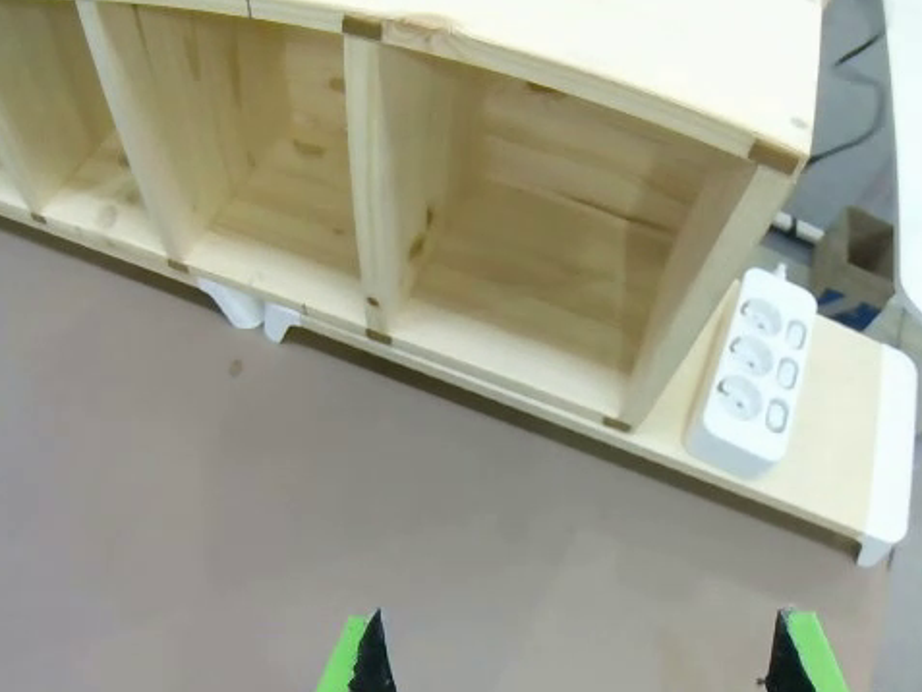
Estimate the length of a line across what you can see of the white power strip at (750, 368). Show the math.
Physical size ≈ 7.6 cm
Endpoints: (711, 355), (801, 385)
Size in pixels = √((801 - 711)² + (385 - 355)²) = 95 px
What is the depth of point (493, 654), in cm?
48.7
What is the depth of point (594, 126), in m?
0.497
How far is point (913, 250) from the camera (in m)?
0.786
